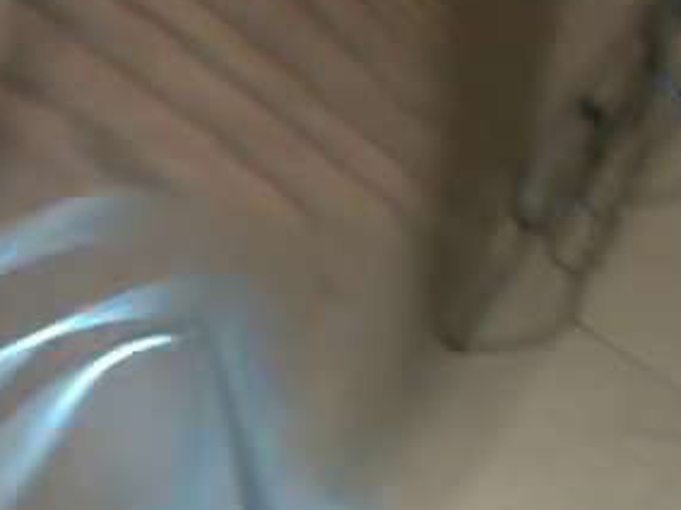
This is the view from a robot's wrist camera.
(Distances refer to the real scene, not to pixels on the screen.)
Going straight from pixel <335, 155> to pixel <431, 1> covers 6.5cm.
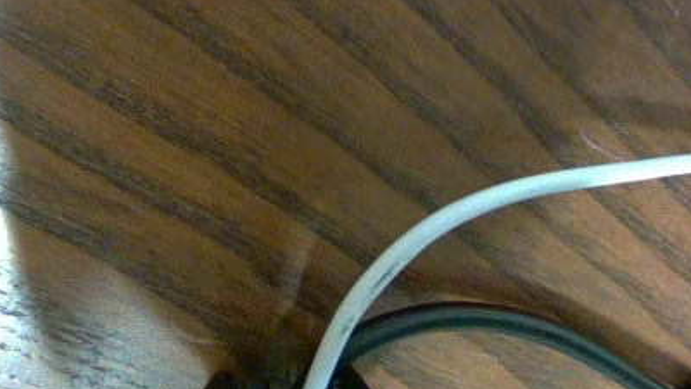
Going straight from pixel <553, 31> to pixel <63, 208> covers 7.3cm.
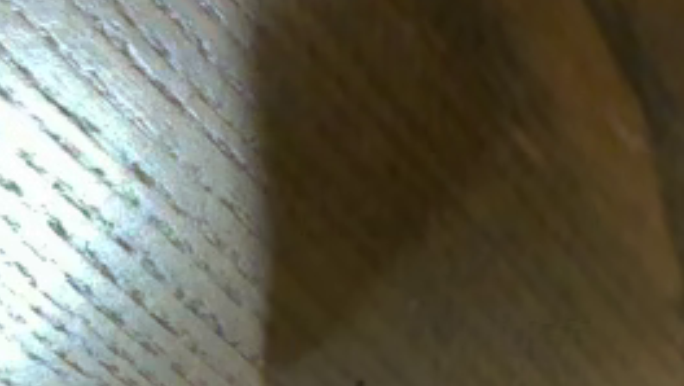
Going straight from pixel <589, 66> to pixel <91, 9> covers 5.8cm.
